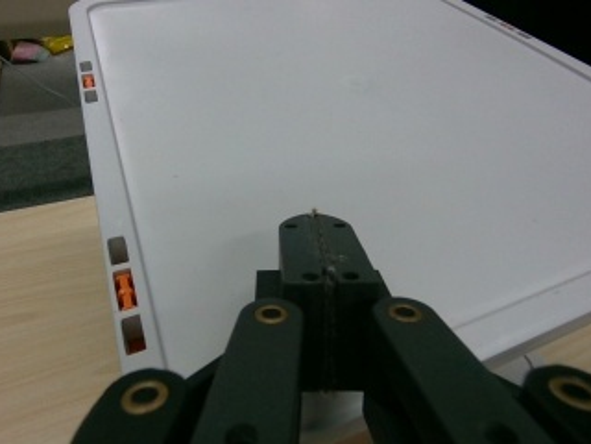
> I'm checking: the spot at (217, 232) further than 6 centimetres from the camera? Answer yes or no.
yes
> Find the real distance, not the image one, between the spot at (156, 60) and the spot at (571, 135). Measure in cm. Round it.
Looks like 19 centimetres.
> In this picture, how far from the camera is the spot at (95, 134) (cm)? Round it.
That's 15 centimetres.
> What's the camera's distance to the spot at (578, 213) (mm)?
The depth is 139 millimetres.
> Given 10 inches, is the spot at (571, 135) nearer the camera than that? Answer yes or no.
yes
